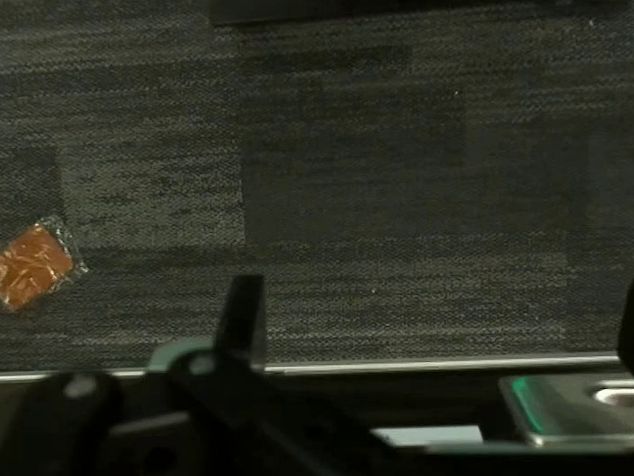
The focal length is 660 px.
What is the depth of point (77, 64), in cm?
110.1
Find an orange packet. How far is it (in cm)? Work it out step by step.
Position in the image: (29, 266)
Endpoints: (13, 236), (51, 293)
Span in the image = √((51 - 13)² + (293 - 236)²) = 69 px
True span ≈ 11.9 cm
Distance = focal length × true span / span in the image = 660 × 11.9 / 69 = 113.8 cm
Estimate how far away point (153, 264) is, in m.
1.130
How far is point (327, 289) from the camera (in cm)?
110.1
